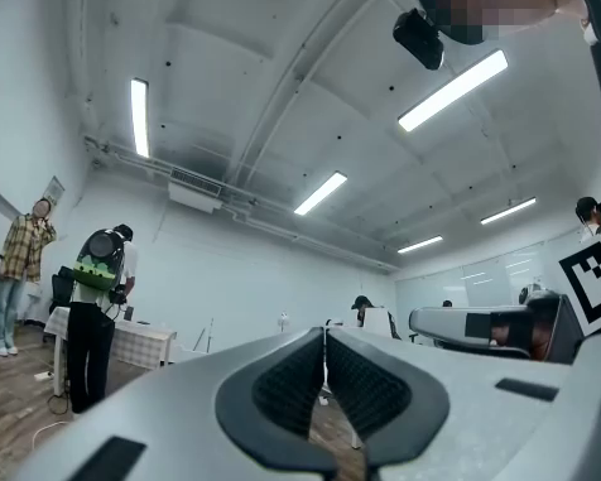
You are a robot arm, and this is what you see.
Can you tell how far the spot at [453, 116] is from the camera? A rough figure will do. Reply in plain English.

From the lens, the spot at [453, 116] is about 76 inches away.

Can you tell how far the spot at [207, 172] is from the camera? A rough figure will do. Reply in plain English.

From the lens, the spot at [207, 172] is about 136 inches away.

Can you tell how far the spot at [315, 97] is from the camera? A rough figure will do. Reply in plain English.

From the lens, the spot at [315, 97] is about 84 inches away.

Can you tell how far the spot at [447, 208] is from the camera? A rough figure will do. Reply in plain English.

From the lens, the spot at [447, 208] is about 147 inches away.

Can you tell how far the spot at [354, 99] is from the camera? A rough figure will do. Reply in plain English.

From the lens, the spot at [354, 99] is about 82 inches away.

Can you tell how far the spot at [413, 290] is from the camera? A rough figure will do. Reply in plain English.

From the lens, the spot at [413, 290] is about 198 inches away.

